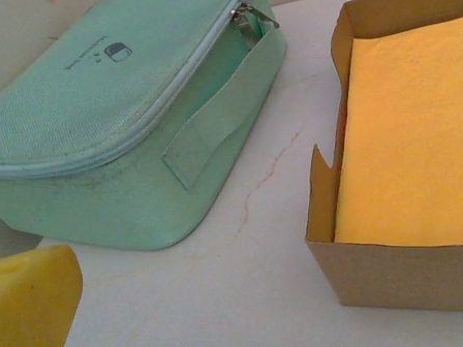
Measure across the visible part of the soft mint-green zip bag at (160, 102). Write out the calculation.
True size ~ 28.2 cm
Opposite edges: (16, 229), (270, 7)
Apparent size = sqrt((270 - 16)**2 + (229 - 7)**2) = 337 px
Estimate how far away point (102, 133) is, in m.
0.228
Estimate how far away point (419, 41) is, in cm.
29.5
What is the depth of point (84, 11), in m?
0.479
